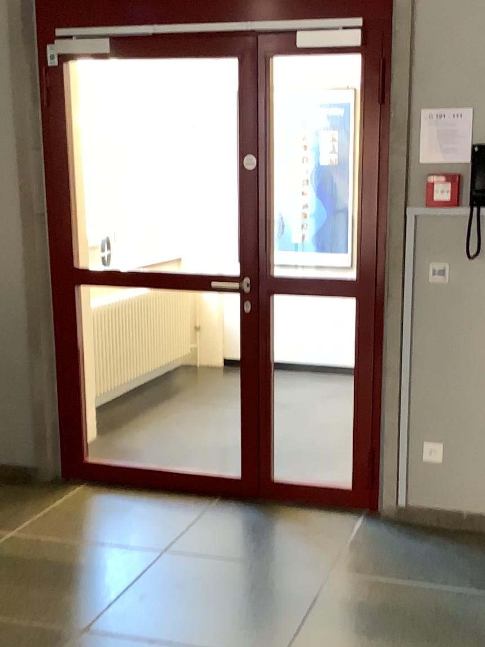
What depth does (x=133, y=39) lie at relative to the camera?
13.5ft

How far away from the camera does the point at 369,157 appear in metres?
3.89

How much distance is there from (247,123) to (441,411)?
154 centimetres

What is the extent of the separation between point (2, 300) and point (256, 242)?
1368 millimetres

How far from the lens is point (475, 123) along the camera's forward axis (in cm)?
368

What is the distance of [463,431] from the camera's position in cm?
390

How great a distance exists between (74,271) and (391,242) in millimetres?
1569

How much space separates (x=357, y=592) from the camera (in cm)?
335

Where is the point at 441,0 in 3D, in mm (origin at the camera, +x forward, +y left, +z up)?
(3647, -807, 1303)

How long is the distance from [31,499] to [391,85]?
2550 millimetres

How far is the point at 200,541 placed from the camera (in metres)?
3.85

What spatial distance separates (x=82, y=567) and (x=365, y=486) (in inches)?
52.8

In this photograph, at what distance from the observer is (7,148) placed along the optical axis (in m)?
4.45

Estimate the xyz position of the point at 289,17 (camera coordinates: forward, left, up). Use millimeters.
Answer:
(3901, -205, 1306)

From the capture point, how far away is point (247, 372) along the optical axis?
13.7 ft

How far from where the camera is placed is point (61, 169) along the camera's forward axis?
4.40 metres

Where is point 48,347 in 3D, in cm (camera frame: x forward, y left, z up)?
(457, 96, -12)
